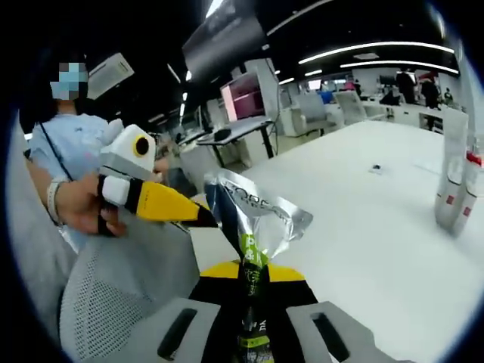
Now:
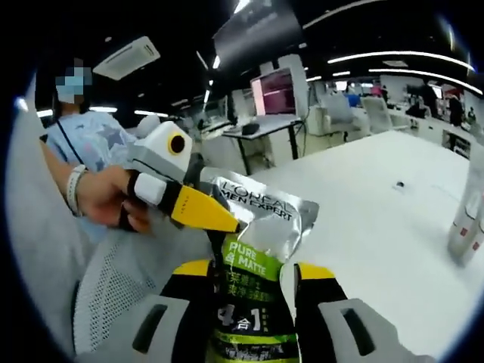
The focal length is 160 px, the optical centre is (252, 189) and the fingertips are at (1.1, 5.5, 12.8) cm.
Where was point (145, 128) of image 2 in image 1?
[110, 134]
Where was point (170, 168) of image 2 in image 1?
[136, 170]
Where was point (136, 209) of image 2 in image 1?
[111, 214]
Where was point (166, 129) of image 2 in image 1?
[131, 133]
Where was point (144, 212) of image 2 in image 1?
[116, 215]
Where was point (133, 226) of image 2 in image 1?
[112, 232]
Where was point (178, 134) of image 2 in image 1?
[142, 137]
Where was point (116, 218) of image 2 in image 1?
[94, 225]
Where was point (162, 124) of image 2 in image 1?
[126, 128]
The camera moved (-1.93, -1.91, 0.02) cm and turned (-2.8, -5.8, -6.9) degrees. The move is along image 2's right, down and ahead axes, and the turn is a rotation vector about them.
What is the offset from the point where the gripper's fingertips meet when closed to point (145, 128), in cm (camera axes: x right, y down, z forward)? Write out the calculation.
Match in image 1: (110, 134)
Lens distortion: too large to triangulate
Depth by eye ≈ 15.0 cm
Right of the camera ≈ -12.7 cm
Down from the camera ≈ -7.2 cm
Offset = (right, down, depth) - fingertips = (-12.7, -7.2, 15.0) - (1.1, 5.5, 12.8) = (-13.8, -12.7, 2.2) cm
Between the fingers? no
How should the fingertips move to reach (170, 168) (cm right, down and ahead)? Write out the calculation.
Match in image 1: (136, 170)
Lens distortion: too large to triangulate
Depth by eye ≈ 16.8 cm
Right of the camera ≈ -9.5 cm
Down from the camera ≈ -2.5 cm
Offset = (right, down, depth) - fingertips = (-9.5, -2.5, 16.8) - (1.1, 5.5, 12.8) = (-10.6, -8.0, 4.0) cm
Between the fingers? no
